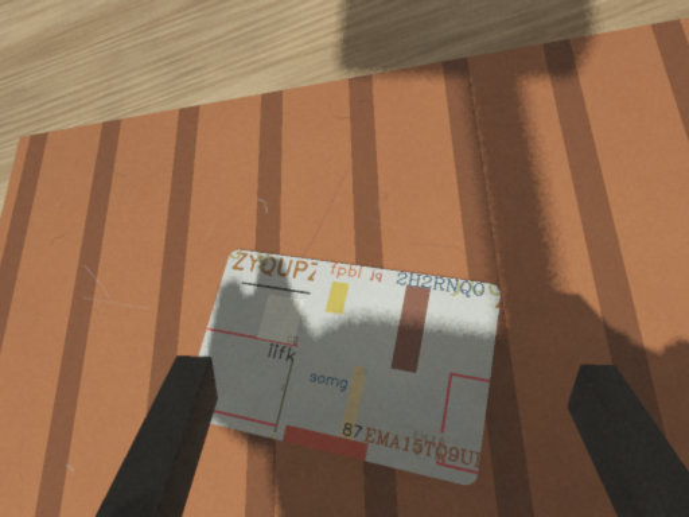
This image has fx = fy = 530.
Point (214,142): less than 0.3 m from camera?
Yep
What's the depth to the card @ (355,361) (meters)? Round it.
0.15 m
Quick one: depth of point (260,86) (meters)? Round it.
0.20 m
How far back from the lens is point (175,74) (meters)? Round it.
0.21 m
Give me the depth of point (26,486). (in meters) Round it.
0.16 m
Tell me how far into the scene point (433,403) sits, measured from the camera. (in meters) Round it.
0.14 m
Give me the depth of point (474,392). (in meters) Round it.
0.14 m
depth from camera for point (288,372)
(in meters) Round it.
0.15 m
